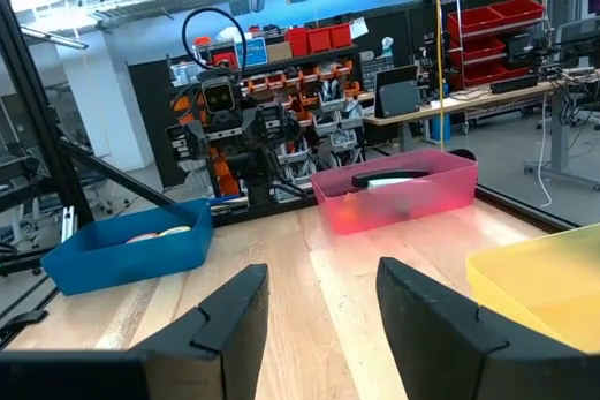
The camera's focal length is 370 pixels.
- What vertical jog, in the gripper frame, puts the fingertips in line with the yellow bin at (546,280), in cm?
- Nudge it 13.1 cm down.
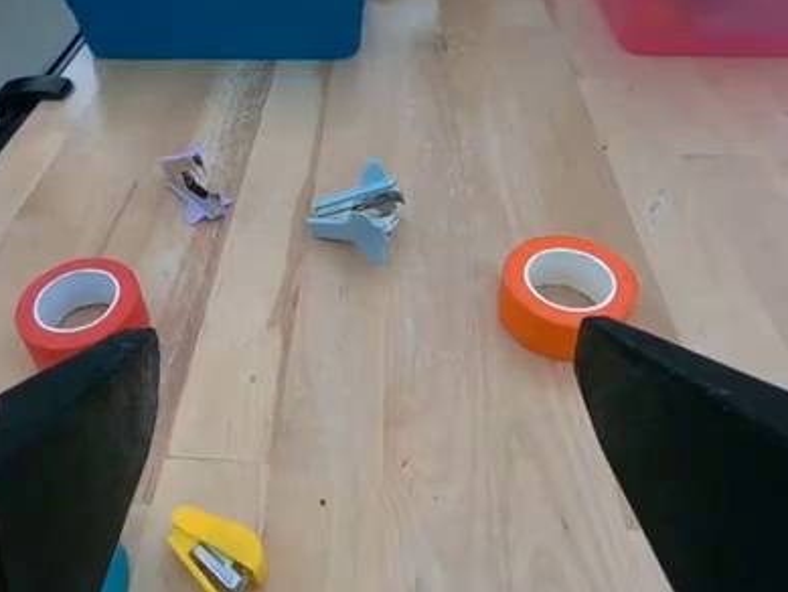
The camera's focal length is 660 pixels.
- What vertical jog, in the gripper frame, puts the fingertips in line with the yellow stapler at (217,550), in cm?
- Nudge it 13.6 cm down.
